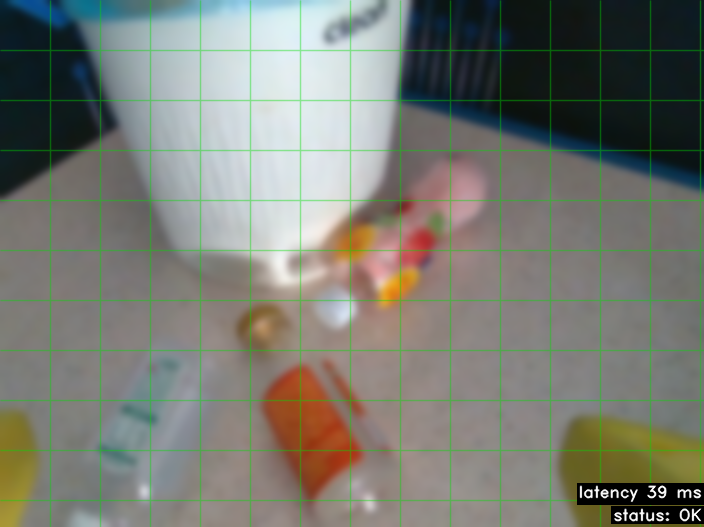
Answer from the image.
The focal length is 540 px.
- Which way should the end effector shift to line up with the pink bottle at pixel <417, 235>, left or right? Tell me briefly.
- For the pink bottle at pixel <417, 235>, it's right.
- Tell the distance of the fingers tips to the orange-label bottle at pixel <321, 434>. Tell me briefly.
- Around 0.236 m, I'd say.
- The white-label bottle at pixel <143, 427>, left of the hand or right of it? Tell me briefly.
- Left, that's it.
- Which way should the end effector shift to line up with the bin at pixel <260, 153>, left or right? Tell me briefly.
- Left, as far as I can tell.
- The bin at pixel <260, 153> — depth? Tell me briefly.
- That's 0.369 m.
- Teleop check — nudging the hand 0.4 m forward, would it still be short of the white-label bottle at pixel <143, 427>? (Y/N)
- N.
